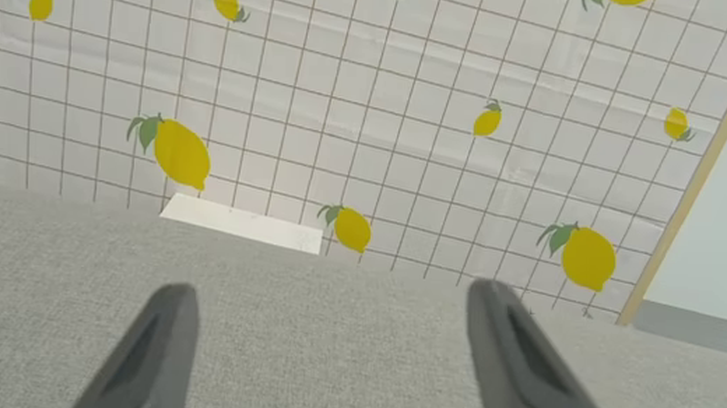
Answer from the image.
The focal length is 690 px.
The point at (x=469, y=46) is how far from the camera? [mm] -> About 861mm.
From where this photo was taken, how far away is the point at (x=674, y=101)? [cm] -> That's 88.3cm.
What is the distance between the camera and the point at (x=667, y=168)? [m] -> 0.916m from the camera.
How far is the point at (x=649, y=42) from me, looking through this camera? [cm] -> I'd say 85.8cm.
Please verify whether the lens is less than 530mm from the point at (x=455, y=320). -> yes
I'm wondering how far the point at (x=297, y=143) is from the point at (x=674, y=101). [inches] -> That's roughly 18.4in.
